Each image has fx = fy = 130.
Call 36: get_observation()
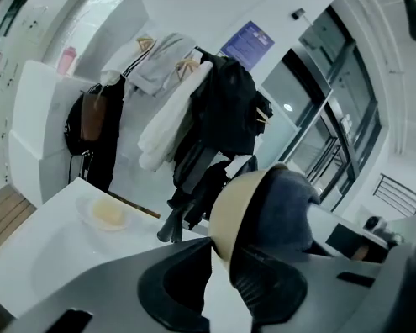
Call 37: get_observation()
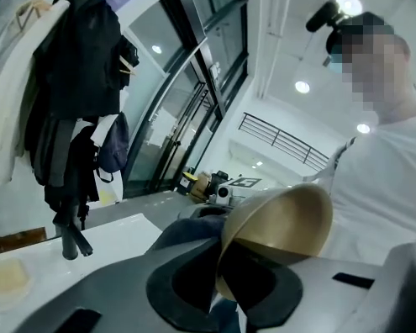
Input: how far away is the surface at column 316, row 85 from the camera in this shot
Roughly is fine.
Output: 113 inches
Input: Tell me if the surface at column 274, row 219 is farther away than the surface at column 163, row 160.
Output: no
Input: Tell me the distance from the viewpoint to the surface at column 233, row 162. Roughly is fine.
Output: 191 inches
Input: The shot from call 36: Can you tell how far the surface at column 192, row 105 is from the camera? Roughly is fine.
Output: 25 inches
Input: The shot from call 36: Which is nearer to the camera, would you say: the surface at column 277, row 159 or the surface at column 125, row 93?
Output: the surface at column 125, row 93
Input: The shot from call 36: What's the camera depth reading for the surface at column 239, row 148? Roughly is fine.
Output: 27 inches
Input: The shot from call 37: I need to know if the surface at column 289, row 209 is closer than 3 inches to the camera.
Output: no
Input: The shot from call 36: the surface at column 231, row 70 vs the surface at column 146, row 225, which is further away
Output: the surface at column 231, row 70
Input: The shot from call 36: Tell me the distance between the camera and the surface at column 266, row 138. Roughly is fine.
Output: 58 inches
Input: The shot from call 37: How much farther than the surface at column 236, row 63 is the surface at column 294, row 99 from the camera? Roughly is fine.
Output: 37 inches
